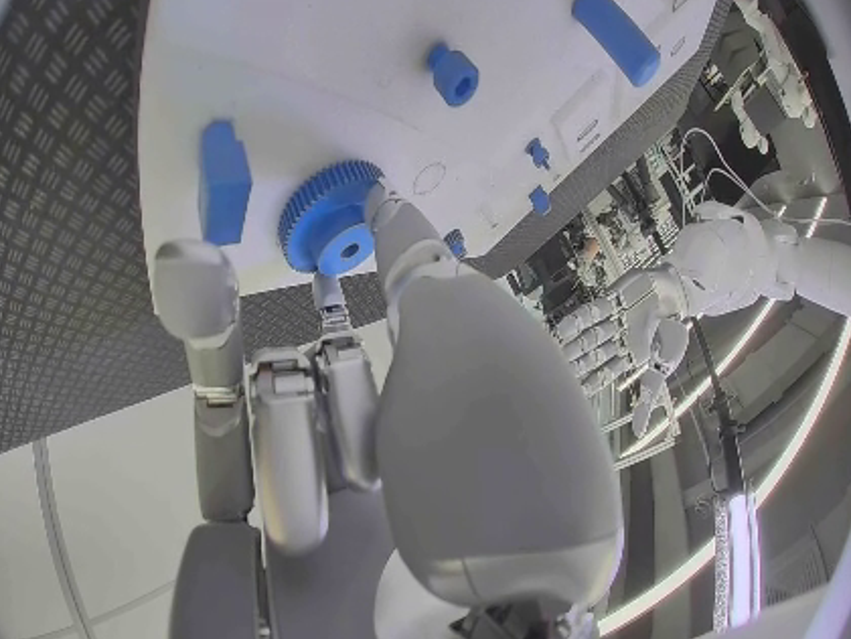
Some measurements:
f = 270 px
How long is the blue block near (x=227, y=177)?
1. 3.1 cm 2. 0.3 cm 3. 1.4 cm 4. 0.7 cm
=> 1
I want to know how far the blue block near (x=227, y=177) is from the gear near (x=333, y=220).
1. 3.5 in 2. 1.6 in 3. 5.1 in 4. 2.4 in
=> 4
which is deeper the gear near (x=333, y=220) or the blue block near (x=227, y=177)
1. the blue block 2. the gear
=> 2
